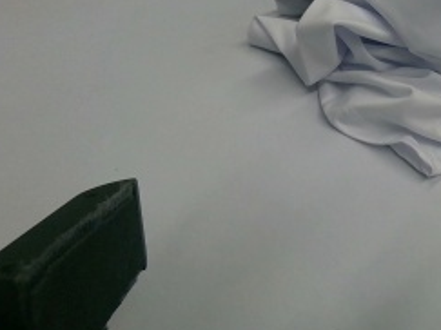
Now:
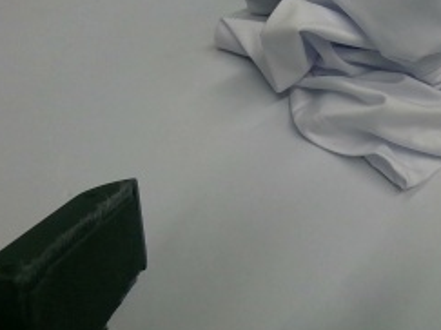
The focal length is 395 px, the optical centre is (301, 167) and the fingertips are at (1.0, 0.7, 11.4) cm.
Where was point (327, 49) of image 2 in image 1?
[357, 45]
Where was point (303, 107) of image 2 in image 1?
[332, 100]
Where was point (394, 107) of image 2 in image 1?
[420, 100]
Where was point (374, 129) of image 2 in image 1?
[401, 120]
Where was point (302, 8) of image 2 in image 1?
[335, 5]
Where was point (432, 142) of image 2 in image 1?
out of view
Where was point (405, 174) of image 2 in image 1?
[430, 162]
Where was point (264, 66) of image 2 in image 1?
[296, 59]
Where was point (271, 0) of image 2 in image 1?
[300, 3]
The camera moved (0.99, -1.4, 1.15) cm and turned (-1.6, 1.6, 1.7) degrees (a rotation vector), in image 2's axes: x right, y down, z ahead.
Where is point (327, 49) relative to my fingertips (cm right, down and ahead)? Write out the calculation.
Match in image 1: (357, 45)
Lens distortion: small, but there's too little parallax to triangulate reliably
Depth by eye ≈ 21.4 cm
Right of the camera = (x - centre x) * depth / focal length = (327 - 301) * 21.4 / 395 = 1.4 cm
Down from the camera = (y - centre y) * depth / focal length = (49 - 167) * 21.4 / 395 = -6.4 cm
From the fingertips = (right, down, depth) - fingertips = (1.4, -6.4, 21.4) - (1.0, 0.7, 11.4) = (0.4, -7.1, 10.0) cm
Would closing now pinch that exact spot? no
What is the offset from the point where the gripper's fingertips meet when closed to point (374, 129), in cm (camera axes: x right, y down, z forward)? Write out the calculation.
Match in image 1: (401, 120)
Lens distortion: small
With the camera's turn undone = (401, 120) rotated by (1.6, -1.6, -1.7) degrees = (388, 106)
Parallax in y = 106 - 129 = -23 px
Pixels from centre = 106 - 167 = -61 px
Depth = (focal length * move down - pixels from centre * move ahead) / parallax = (395 * (-1.4) - (-61) * 1.15) / (-23) = (-553 - (-70.15)) / (-23) = -482.85 / (-23) = 21.0 cm
Right of the camera = (x - centre x) * depth / focal length = (374 - 301) * 21.0 / 395 = 3.9 cm
Down from the camera = (y - centre y) * depth / focal length = (129 - 167) * 21.0 / 395 = -2.0 cm
From the fingertips = (right, down, depth) - fingertips = (3.9, -2.0, 21.0) - (1.0, 0.7, 11.4) = (2.9, -2.7, 9.6) cm
Would closing now pinch that exact spot? no
